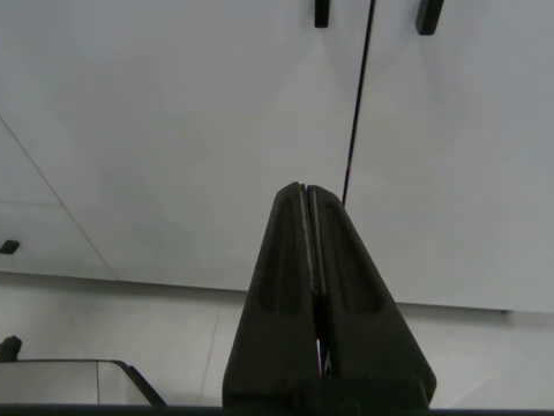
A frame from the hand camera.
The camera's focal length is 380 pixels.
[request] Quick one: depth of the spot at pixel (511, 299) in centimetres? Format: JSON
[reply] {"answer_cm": 69.0}
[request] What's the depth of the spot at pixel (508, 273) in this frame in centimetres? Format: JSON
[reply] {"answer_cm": 61.6}
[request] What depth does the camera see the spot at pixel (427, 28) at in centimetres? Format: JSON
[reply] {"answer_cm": 30.3}
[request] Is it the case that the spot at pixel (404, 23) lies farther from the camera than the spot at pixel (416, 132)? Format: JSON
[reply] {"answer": false}
